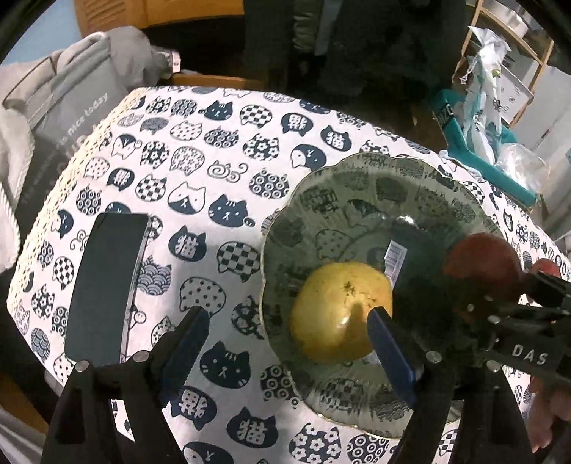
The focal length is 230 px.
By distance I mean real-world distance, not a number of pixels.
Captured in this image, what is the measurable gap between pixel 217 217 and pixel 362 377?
19.8 cm

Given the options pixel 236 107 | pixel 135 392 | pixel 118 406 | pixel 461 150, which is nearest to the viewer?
pixel 135 392

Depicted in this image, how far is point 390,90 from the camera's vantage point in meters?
0.45

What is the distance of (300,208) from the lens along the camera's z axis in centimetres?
22.8

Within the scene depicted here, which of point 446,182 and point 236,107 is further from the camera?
point 236,107

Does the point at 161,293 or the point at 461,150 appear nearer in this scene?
the point at 161,293

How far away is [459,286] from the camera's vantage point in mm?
119

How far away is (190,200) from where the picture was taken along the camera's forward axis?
0.733 ft

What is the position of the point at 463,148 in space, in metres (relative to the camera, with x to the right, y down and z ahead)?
(0.347, -0.171, 0.336)

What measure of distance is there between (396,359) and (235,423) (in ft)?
0.45

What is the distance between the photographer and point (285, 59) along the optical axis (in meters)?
0.40

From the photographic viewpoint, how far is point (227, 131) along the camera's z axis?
256mm

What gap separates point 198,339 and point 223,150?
212mm

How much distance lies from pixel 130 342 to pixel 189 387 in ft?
0.22

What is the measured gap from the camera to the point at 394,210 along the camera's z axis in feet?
0.77

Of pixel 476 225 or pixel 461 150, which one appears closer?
pixel 476 225

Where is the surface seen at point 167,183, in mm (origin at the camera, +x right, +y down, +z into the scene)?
(-129, -55, 228)

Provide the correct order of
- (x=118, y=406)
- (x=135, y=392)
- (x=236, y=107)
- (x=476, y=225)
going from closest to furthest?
1. (x=135, y=392)
2. (x=118, y=406)
3. (x=476, y=225)
4. (x=236, y=107)

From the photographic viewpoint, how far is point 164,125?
24.9 cm

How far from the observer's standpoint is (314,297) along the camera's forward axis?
0.14 m

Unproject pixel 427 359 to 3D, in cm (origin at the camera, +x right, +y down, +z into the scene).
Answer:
(5.1, 4.5, 6.3)

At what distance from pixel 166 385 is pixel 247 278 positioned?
0.454 ft

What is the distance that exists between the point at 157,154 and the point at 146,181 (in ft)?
0.12
